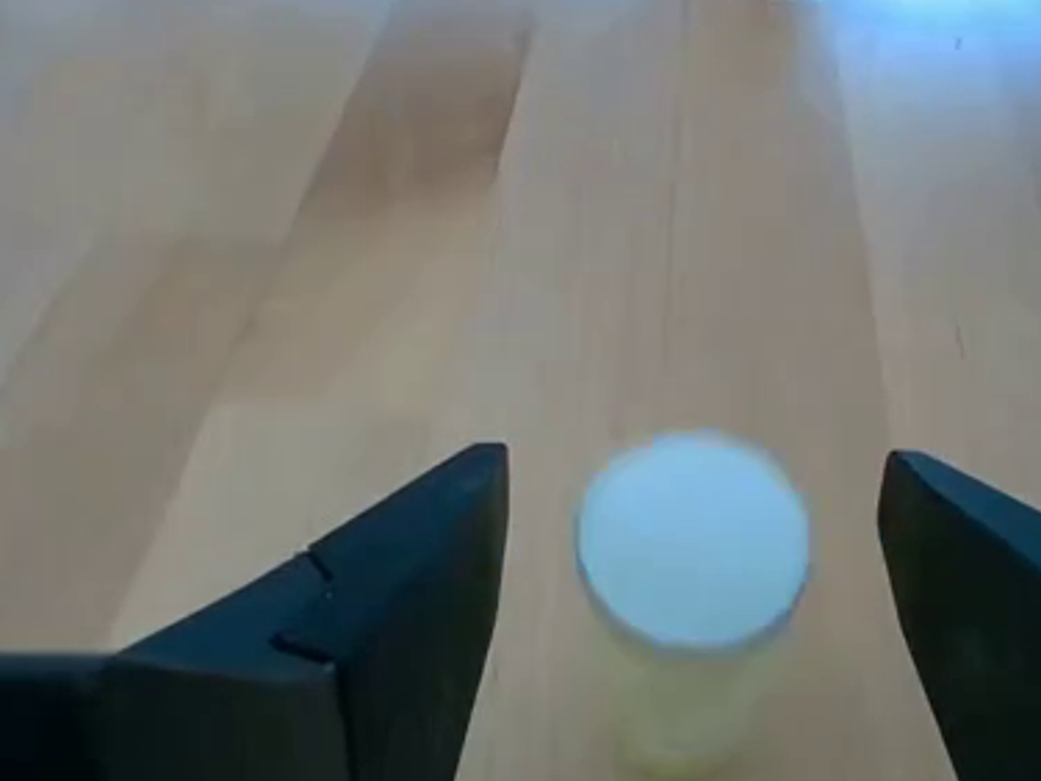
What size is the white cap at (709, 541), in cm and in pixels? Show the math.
Real size ≈ 2.6 cm
Opposite edges: (577, 541), (807, 541)
Apparent size = 807 - 577 = 230 px
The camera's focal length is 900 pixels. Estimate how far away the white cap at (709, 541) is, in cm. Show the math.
Depth = focal length × real size / apparent size = 900 × 2.6 / 230 = 10.2 cm
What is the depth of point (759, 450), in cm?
18.0
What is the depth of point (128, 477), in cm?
17.6
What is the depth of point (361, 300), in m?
0.207
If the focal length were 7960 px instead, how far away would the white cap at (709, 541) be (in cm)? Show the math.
Depth = focal length × real size / apparent size = 7960 × 2.6 / 230 = 90.0 cm
